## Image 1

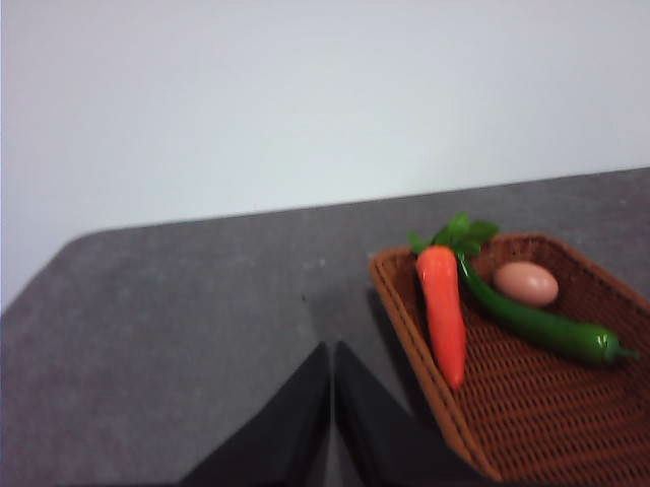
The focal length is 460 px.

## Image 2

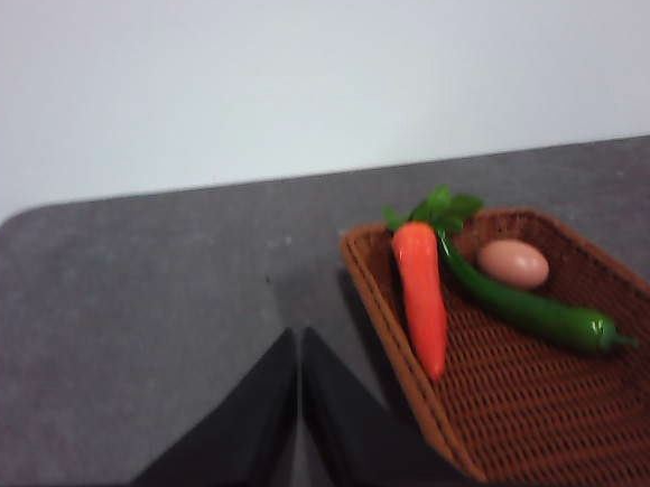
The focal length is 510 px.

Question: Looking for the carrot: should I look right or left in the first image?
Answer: right

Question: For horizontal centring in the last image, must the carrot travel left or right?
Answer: left

